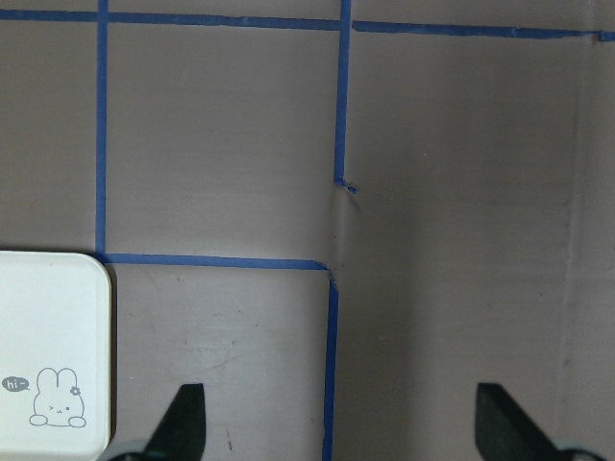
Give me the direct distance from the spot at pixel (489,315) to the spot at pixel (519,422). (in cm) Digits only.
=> 36.7
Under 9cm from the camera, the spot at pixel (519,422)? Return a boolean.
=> False
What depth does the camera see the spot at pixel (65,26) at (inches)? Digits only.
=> 17.4
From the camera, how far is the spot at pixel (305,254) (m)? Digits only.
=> 0.458
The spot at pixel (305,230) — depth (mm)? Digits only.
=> 456
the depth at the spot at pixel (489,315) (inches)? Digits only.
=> 18.2
